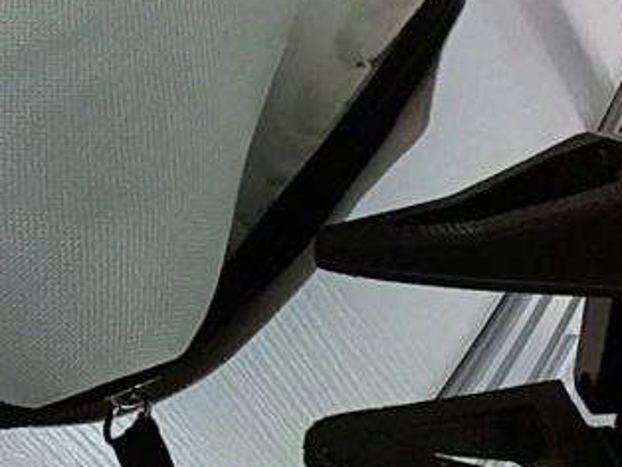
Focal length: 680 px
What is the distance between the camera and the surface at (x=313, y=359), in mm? 335
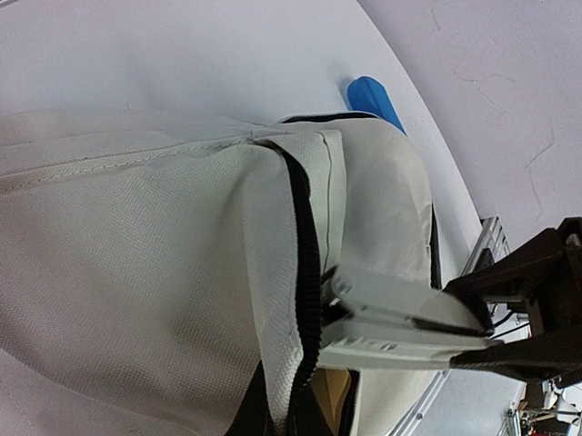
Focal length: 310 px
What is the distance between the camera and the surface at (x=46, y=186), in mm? 164
